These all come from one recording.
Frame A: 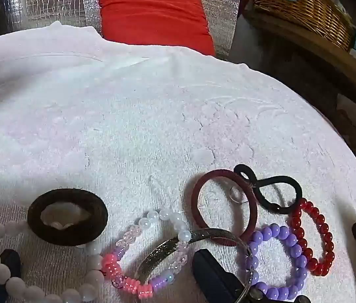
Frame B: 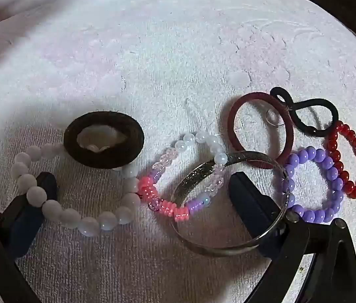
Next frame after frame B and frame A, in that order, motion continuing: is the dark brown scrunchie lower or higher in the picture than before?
lower
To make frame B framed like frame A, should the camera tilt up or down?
up
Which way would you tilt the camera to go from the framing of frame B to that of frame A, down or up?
up
